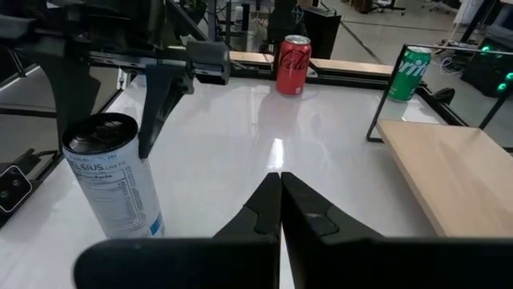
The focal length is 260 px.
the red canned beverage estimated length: 12.8 centimeters
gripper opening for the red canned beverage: 6.4 centimeters
